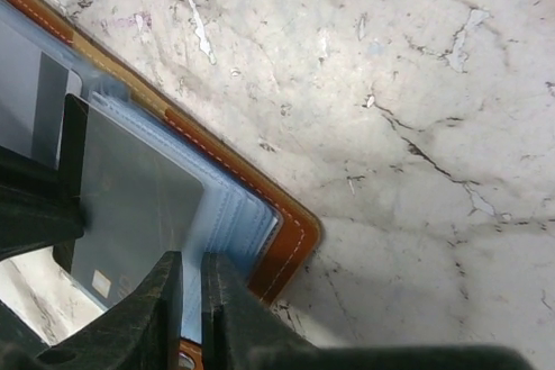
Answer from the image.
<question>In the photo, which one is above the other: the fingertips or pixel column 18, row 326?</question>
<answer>The fingertips appear above pixel column 18, row 326 in the photo.</answer>
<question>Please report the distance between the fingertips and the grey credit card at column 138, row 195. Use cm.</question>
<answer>2.8 centimetres, roughly.</answer>
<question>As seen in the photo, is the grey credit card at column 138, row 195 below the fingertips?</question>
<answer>No.</answer>
